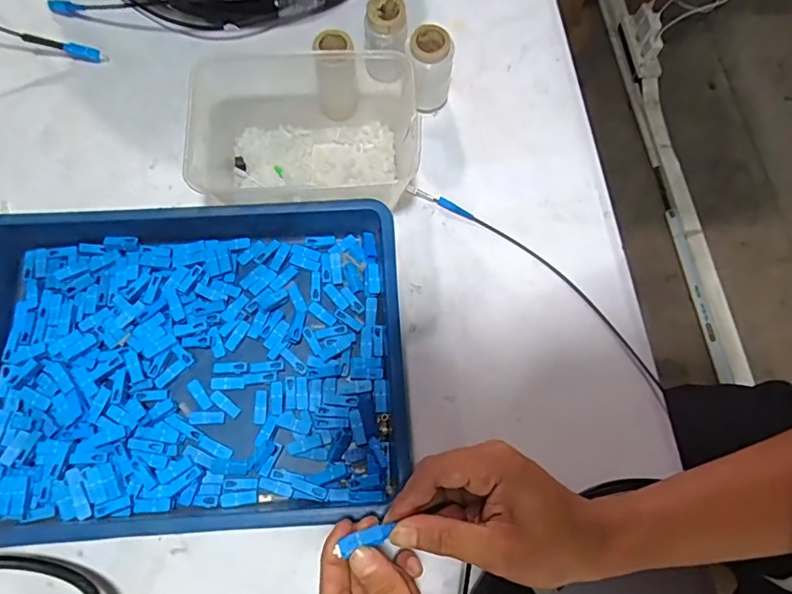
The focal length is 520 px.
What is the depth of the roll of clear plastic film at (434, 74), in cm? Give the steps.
Edge pixels: (424, 23), (436, 112)
Real size ≈ 7.7 cm
Apparent size = √((436 - 424)² + (112 - 23)²) = 90 px
Depth = focal length × real size / apparent size = 520 × 7.7 / 90 = 44.5 cm
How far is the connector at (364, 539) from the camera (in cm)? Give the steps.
Edge pixels: (334, 551), (393, 529)
Real size ≈ 3.6 cm
Apparent size = √((393 - 334)² + (551 - 529)²) = 63 px
Depth = focal length × real size / apparent size = 520 × 3.6 / 63 = 29.7 cm
